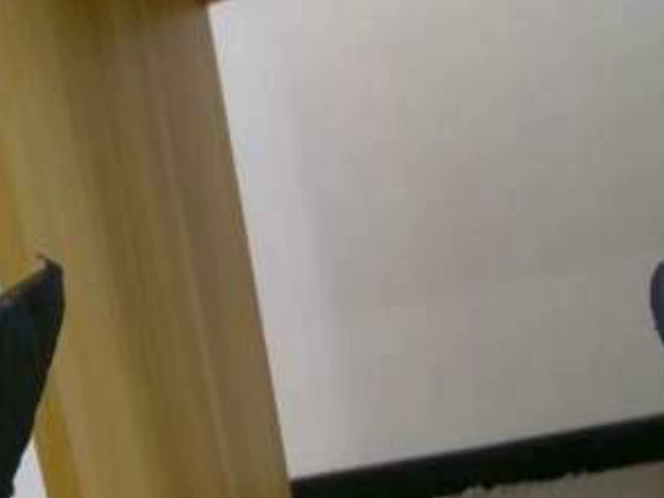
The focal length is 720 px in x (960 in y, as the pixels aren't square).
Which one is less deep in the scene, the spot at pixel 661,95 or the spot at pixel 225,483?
The spot at pixel 225,483
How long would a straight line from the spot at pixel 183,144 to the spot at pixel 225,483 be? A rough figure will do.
Approx. 23 cm
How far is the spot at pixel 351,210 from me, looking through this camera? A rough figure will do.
Approx. 105 cm
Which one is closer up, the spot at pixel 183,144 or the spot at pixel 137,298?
The spot at pixel 137,298
